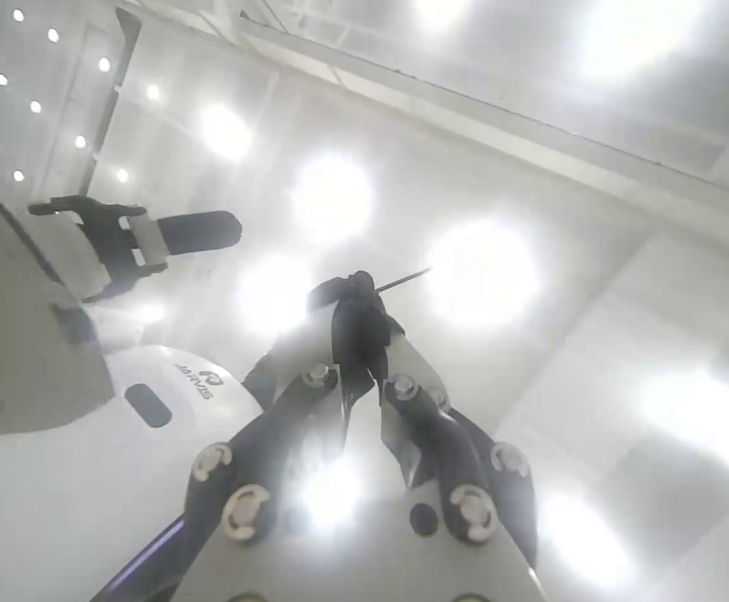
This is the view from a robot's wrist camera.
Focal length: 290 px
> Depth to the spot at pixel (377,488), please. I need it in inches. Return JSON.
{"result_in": 95.3}
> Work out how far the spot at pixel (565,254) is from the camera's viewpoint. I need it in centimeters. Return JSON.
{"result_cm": 212.6}
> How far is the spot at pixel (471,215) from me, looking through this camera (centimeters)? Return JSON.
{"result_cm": 232.2}
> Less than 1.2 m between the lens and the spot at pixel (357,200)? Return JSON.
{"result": false}
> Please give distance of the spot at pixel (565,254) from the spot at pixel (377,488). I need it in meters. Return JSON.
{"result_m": 2.367}
